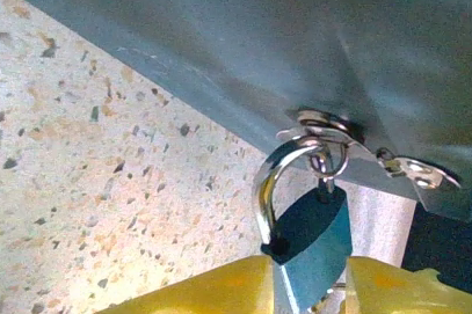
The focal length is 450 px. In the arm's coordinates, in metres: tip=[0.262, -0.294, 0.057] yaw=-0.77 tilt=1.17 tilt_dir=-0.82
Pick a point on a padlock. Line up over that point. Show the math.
Padlock: at (309, 241)
Spot straight below the gripper: (132, 216)
Offset right in the picture ≈ 0.009 m
Offset up in the picture ≈ 0.001 m
Picture right, in the arm's axes = (cos(yaw), sin(yaw)) = (cos(-0.77), sin(-0.77)) = (0.718, -0.696)
Picture up, in the arm's axes = (-sin(yaw), cos(yaw)) = (0.696, 0.718)
Move = offset right × picture right + offset up × picture up = 0.009 × (0.718, -0.696) + 0.001 × (0.696, 0.718) = (0.007, -0.006) m
New position = tip + move = (0.262, -0.294) + (0.007, -0.006) = (0.269, -0.300) m
Distance to move = √(0.007² + (-0.006)²) = 0.009 m
Lined up before the move (within 0.02 m)? 0.009 < 0.02, so yes
